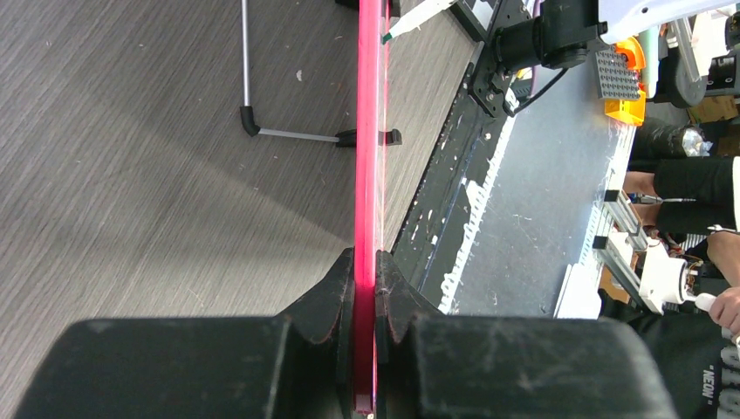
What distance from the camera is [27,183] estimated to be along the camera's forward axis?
9.49 inches

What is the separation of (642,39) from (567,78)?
0.921ft

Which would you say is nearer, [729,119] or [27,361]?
[27,361]

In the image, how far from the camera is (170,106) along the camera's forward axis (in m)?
0.291

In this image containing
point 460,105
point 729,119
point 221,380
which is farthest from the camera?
point 729,119

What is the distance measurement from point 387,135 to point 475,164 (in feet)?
0.613

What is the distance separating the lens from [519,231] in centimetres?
61.0

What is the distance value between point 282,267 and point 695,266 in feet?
3.531

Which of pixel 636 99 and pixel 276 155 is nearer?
pixel 276 155

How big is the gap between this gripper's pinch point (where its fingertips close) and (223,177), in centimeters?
21.2

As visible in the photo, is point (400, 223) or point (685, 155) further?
point (685, 155)

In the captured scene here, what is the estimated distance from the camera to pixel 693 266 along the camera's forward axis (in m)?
0.937

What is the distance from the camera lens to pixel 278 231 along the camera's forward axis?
351 mm

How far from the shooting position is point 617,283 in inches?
36.72

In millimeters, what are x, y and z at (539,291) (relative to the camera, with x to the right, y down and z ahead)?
(300, 139, 661)

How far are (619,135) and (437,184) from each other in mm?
637

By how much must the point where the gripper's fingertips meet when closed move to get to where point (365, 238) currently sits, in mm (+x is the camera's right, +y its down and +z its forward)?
(1, -10, -45)

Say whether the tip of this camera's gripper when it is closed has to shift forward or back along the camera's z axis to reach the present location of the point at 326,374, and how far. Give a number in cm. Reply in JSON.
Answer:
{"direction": "back", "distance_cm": 10.0}

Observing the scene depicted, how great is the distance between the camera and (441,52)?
0.483 m

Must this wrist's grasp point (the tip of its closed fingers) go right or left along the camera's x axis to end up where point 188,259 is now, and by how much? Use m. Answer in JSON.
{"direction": "left", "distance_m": 0.144}

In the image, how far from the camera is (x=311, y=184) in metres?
0.370

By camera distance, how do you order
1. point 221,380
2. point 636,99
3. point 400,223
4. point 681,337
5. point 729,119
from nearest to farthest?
point 221,380 → point 400,223 → point 636,99 → point 681,337 → point 729,119

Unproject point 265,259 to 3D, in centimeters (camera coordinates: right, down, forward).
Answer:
(-9.5, 4.3, 34.4)

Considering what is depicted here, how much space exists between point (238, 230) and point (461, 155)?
31.5cm

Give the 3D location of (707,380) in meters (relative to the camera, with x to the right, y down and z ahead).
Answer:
(0.759, 0.378, 0.840)

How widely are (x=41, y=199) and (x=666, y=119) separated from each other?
3.886 m

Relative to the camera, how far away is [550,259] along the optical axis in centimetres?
67.8
